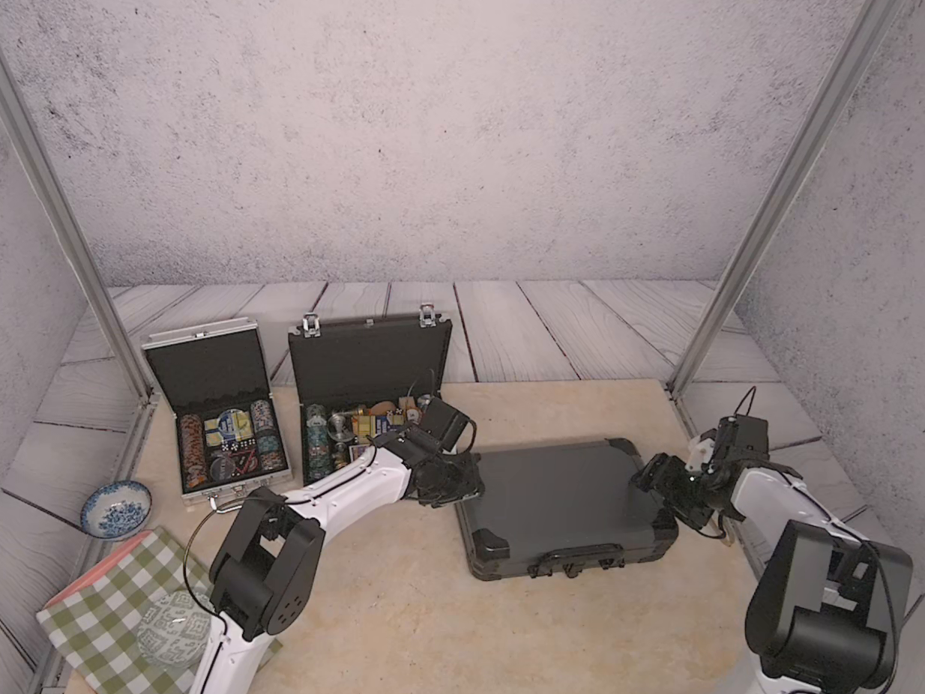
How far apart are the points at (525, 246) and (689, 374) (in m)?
0.491
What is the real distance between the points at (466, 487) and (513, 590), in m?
0.210
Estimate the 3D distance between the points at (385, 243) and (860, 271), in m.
0.712
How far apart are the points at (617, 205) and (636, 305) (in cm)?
22.8
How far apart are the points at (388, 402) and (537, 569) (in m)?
0.445
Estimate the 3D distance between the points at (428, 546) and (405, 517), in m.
0.071
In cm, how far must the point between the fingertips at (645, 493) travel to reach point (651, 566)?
12.2
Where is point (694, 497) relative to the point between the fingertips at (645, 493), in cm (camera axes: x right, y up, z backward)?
0.0, 1.2, 14.9
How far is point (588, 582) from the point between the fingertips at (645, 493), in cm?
18.1
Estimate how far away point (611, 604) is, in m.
0.919
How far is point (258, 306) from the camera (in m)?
1.120
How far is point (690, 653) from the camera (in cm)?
86.5
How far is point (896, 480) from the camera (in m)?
0.747
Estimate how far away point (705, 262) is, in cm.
104.2
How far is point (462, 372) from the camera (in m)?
1.239
